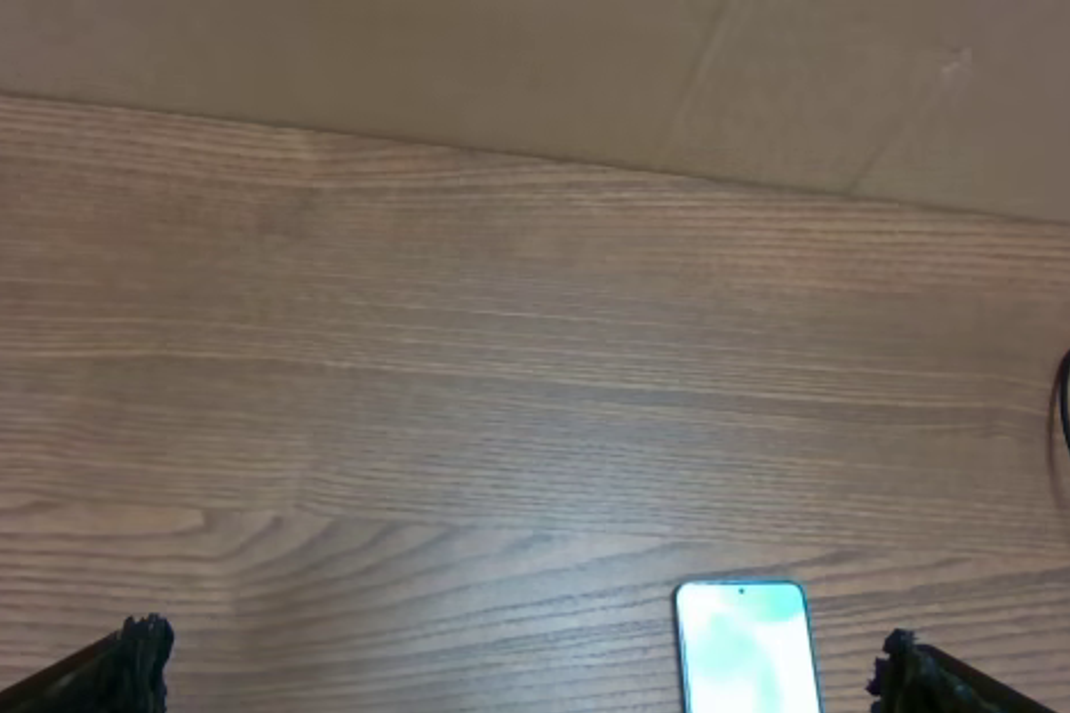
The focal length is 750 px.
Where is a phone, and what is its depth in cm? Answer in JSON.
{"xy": [748, 663], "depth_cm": 40.2}
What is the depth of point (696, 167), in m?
0.51
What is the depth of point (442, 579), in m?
0.40
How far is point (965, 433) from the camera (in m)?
0.48
